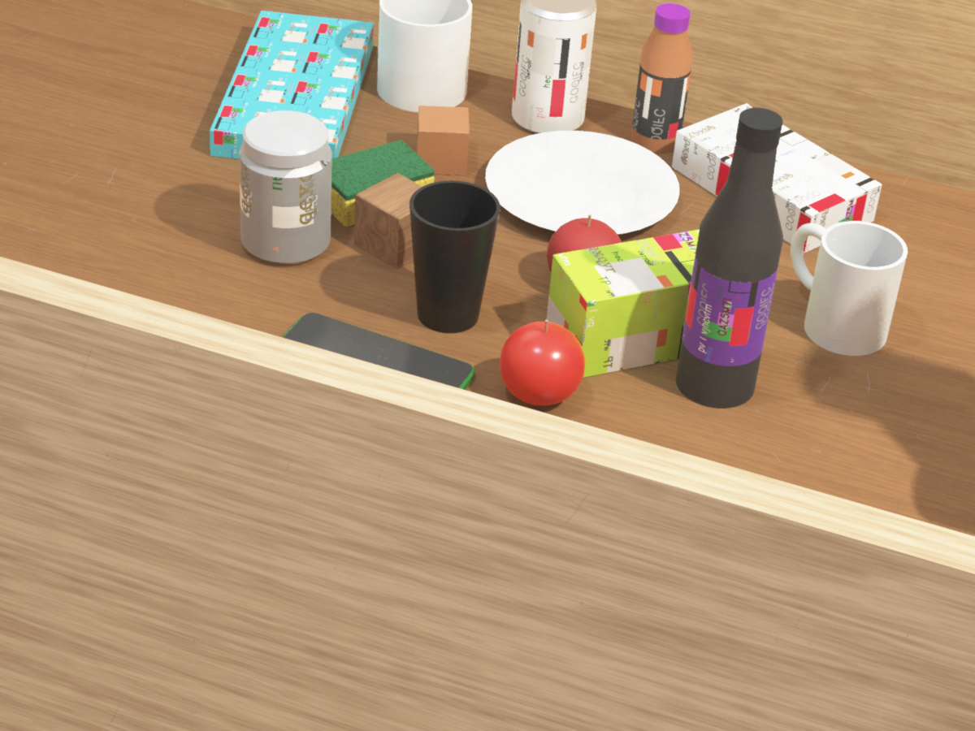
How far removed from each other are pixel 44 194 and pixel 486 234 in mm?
408

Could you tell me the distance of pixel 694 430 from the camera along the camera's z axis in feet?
4.640

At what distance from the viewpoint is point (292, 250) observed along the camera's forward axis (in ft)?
5.031

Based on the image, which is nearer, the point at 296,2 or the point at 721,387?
the point at 721,387

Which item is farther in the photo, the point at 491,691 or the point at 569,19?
the point at 569,19

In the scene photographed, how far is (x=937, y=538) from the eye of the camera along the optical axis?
705 mm

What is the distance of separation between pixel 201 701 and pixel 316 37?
3.316ft

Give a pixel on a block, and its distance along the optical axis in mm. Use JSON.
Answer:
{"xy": [386, 220], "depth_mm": 1535}

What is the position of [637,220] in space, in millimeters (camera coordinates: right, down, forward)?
(125, -121, 1609)

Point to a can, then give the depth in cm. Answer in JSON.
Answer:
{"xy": [552, 64], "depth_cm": 168.3}

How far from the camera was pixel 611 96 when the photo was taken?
208.9 cm

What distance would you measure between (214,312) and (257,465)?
0.714 meters

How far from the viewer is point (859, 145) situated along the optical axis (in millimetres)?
2015

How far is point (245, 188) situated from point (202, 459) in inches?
29.05

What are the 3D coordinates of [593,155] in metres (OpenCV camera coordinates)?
(0.093, -0.184, 1.694)

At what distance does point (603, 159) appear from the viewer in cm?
169.2

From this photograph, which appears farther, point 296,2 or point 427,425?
point 296,2

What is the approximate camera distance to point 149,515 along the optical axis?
2.737 feet

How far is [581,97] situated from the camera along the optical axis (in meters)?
1.719
